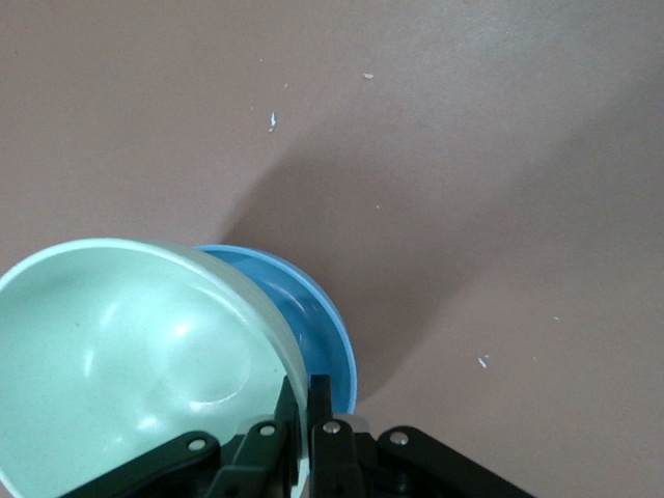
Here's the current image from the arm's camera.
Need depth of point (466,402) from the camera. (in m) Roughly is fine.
Somewhere near 0.24 m.

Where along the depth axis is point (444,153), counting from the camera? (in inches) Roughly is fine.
Its depth is about 9 in.

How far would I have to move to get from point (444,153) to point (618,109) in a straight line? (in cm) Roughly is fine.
I get 9 cm.

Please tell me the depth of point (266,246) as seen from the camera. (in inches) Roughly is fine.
9 in, roughly.

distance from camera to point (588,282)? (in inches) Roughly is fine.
9 in.

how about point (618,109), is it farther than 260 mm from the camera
No

